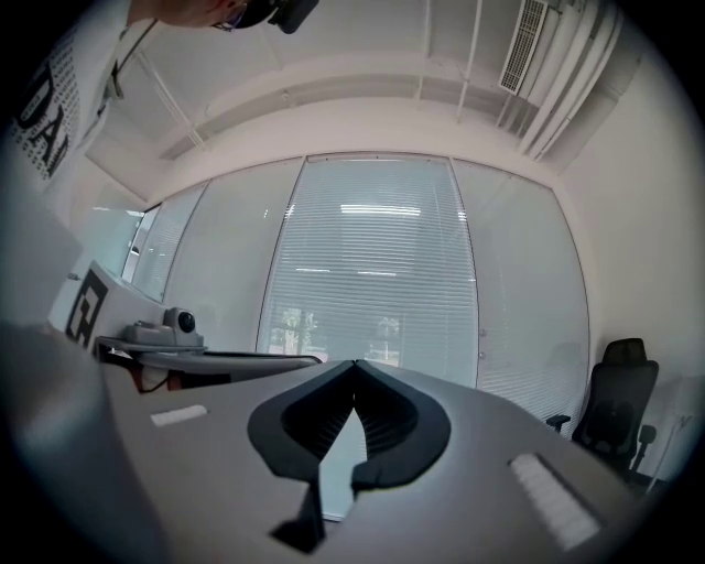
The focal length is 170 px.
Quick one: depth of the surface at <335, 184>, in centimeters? ~97.6 cm
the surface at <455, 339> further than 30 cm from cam yes
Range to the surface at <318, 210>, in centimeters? ~93.0 cm
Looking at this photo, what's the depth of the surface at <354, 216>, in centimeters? ~89.8 cm
